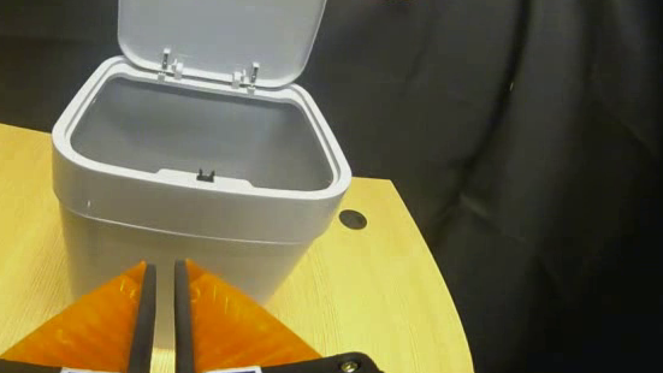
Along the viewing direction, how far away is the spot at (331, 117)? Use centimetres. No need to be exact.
The depth is 79 centimetres.
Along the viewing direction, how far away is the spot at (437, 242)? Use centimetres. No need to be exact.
The depth is 110 centimetres.
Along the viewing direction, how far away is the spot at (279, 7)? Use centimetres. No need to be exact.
The depth is 32 centimetres.
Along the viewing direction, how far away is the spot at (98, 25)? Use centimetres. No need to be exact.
The depth is 51 centimetres.
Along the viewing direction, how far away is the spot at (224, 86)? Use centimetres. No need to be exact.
The depth is 36 centimetres.
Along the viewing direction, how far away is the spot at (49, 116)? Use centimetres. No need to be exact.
The depth is 58 centimetres.
